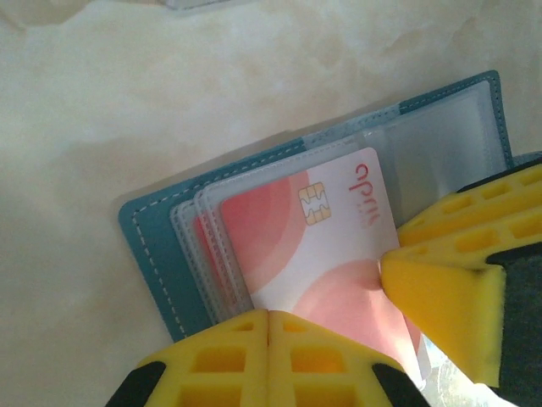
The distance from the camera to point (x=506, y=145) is 14.9 cm.
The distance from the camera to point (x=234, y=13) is 9.8 cm.
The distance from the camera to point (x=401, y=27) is 12.7 cm.
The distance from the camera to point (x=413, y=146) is 12.5 cm.
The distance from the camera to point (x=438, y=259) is 8.8 cm.
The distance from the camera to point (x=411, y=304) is 9.9 cm.
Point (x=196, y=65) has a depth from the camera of 9.4 cm.
